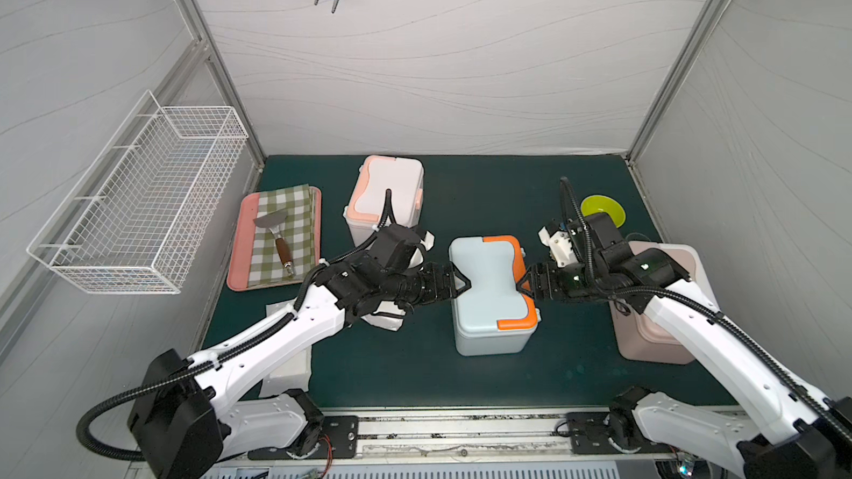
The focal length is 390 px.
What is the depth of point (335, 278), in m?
0.56
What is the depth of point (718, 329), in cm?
46.8
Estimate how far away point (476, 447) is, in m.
0.74
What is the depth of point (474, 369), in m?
0.84
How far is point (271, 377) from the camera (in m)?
0.82
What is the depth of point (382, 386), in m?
0.80
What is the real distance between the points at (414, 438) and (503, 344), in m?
0.25
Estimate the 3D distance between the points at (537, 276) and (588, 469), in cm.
37.8
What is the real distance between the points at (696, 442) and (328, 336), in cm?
52.7
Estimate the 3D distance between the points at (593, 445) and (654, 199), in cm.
73.1
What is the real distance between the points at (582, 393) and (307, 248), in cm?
72.2
